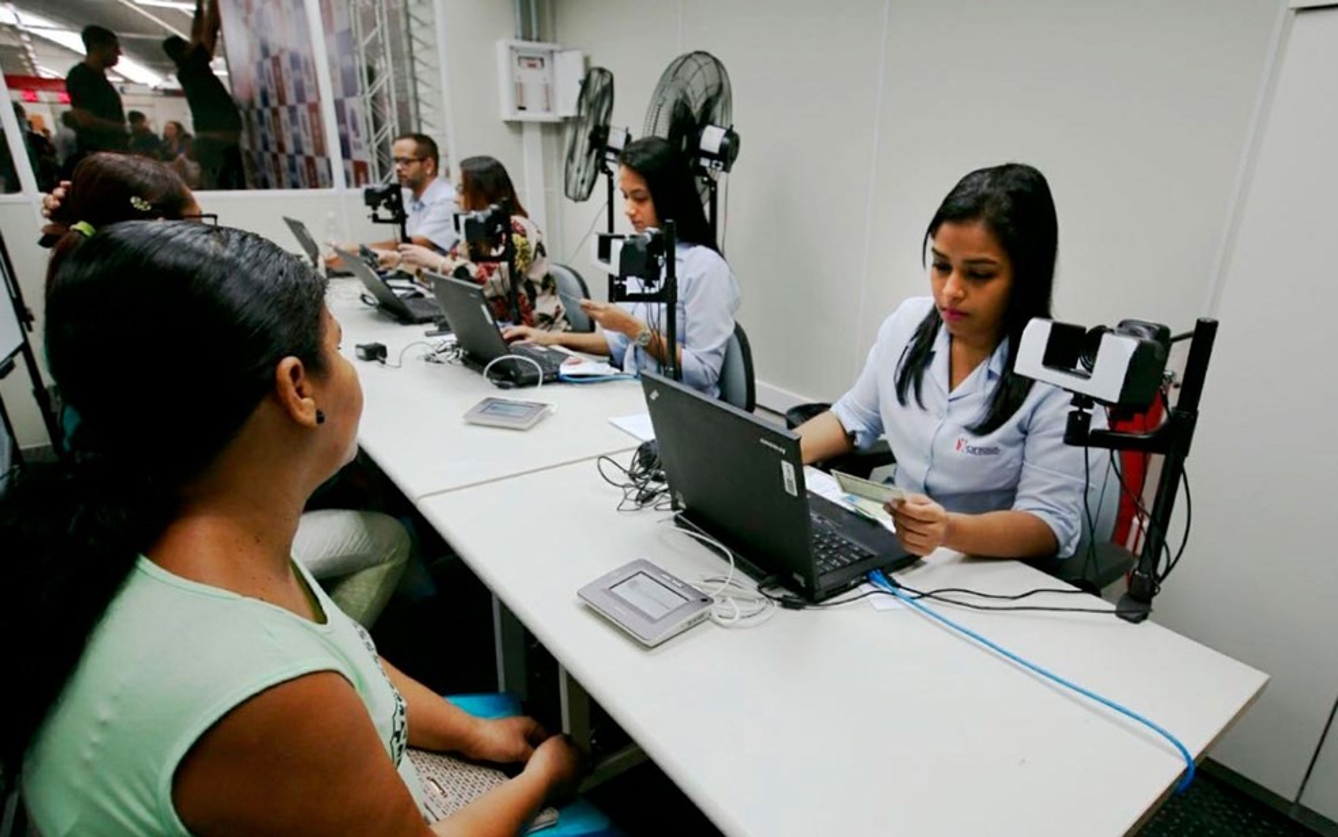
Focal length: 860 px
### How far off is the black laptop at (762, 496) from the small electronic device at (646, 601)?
approx 19.9 centimetres

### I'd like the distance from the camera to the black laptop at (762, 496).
Close to 109.0 centimetres.

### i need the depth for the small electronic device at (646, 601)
Somewhere near 109.5 centimetres.

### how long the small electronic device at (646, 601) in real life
Around 16.8 centimetres long.

